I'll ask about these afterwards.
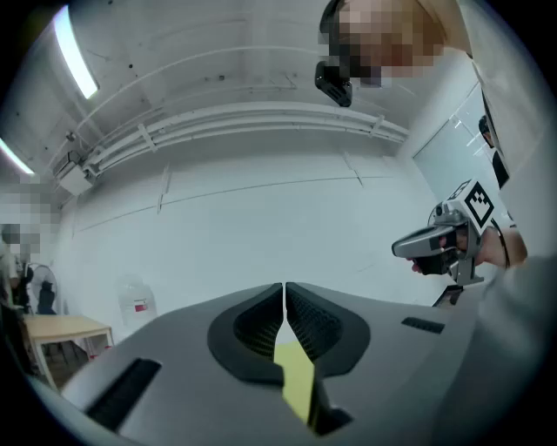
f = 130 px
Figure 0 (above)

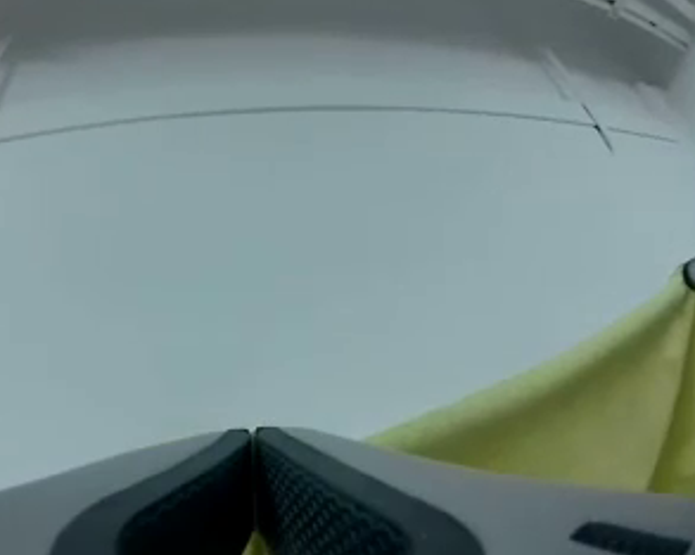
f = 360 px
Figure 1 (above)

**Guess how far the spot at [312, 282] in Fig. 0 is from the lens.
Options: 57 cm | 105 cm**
105 cm

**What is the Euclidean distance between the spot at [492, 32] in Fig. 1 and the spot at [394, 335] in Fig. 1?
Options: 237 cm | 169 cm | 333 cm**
169 cm

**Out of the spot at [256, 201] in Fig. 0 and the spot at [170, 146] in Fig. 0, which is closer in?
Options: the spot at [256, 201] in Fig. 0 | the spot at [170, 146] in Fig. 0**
the spot at [256, 201] in Fig. 0

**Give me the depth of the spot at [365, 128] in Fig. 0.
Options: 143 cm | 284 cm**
143 cm

